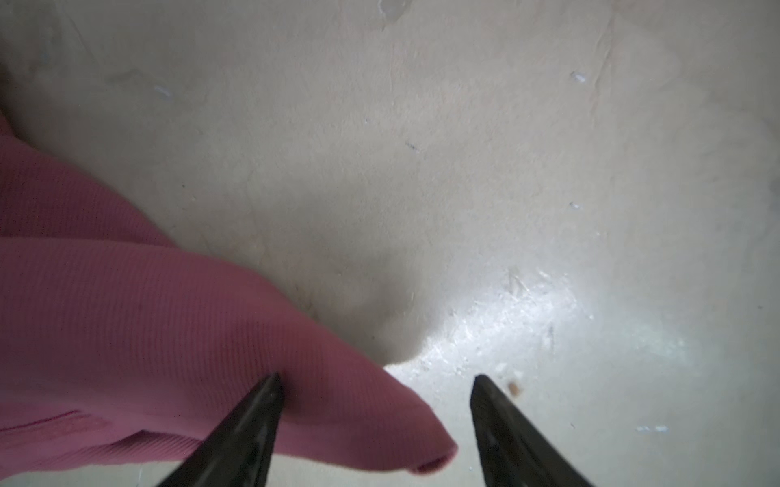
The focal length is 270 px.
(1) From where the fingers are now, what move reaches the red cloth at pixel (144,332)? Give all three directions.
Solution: 75 mm to the left / 21 mm up / 6 mm forward.
